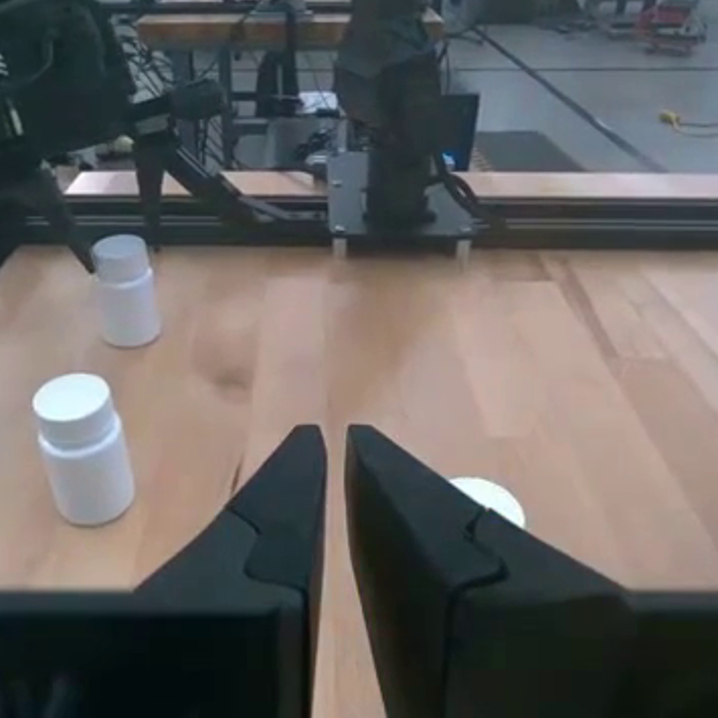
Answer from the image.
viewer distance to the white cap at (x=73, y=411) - 30.0 cm.
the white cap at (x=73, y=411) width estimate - 3.4 cm.
